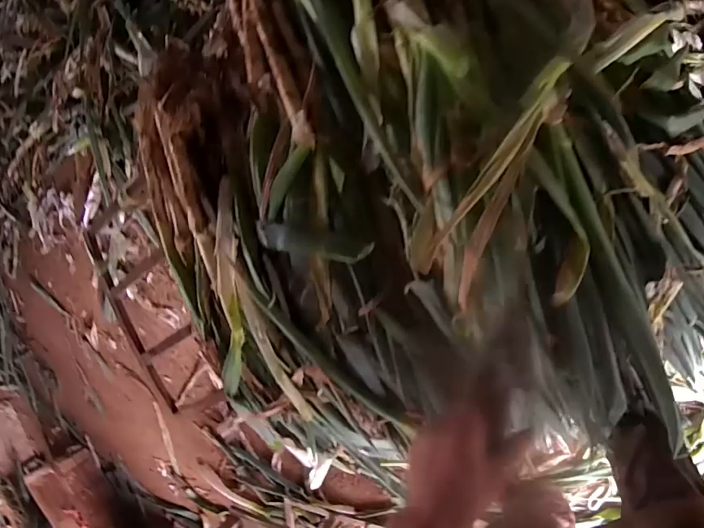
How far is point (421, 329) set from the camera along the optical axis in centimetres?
75.7

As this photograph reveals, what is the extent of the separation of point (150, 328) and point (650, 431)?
150.0cm

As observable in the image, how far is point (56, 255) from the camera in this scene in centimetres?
172.8

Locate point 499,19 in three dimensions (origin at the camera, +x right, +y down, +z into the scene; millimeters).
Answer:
(191, -340, 612)

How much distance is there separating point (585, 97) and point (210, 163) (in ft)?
2.232

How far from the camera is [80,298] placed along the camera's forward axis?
1688 mm

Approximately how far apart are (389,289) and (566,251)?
27.5 centimetres

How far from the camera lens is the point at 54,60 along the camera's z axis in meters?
1.509

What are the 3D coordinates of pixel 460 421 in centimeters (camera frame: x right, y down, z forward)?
(8.7, 13.5, 40.7)

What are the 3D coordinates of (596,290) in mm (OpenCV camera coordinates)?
(307, 38, 582)

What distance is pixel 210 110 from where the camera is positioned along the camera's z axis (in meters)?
0.950

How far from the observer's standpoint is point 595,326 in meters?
0.582

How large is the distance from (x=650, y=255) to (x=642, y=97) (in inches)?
9.26

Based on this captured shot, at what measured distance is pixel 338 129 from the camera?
77.5cm

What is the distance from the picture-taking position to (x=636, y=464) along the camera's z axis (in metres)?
0.588

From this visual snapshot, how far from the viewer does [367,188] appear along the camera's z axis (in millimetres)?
750
